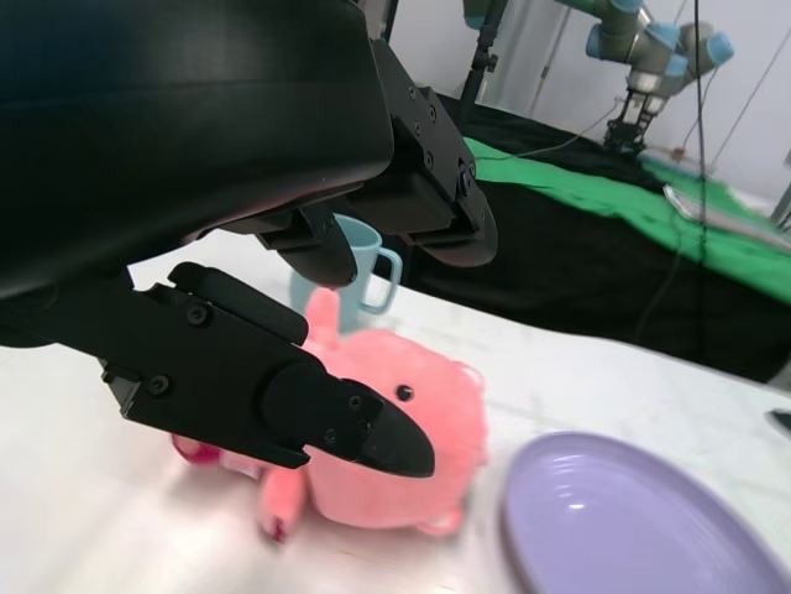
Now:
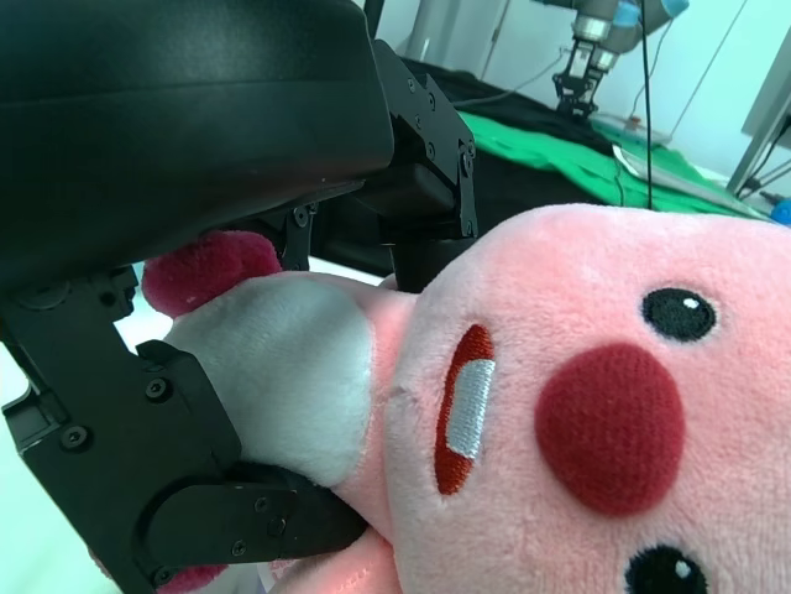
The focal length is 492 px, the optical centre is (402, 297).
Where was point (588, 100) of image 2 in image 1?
[639, 140]
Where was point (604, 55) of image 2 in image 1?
[655, 100]
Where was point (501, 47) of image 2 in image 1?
[550, 84]
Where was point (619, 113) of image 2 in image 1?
[663, 144]
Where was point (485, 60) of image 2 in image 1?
[534, 95]
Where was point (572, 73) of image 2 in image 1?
[626, 120]
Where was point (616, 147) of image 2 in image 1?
[668, 188]
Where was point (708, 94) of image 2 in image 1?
[751, 124]
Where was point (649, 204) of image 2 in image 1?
[703, 246]
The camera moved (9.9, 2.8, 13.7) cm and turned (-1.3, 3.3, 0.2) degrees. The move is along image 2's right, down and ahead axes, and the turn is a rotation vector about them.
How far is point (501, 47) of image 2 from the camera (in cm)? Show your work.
Match in image 1: (550, 84)
Lens distortion: small
With the camera's turn undone = (550, 84) rotated by (1.3, -3.3, -0.2) degrees = (520, 74)
Disparity in y = 74 - 47 = 27 px
Pixels from centre = 74 - 297 = -223 px
Depth = (focal length · move down - pixels from centre · move ahead) / disparity = (492 · 2.8 - (-223) · 13.7) / 27 = (1377.6 - (-3055.1)) / 27 = 4432.7 / 27 = 164.2 cm
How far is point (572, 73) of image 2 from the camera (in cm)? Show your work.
Match in image 1: (626, 120)
Lens distortion: small
With the camera's turn undone = (626, 120) rotated by (1.3, -3.3, -0.2) degrees = (594, 111)
Disparity in y = 111 - 73 = 38 px
Pixels from centre = 111 - 297 = -186 px
Depth = (focal length · move down - pixels from centre · move ahead) / disparity = (492 · 2.8 - (-186) · 13.7) / 38 = (1377.6 - (-2548.2)) / 38 = 3925.8 / 38 = 103.3 cm
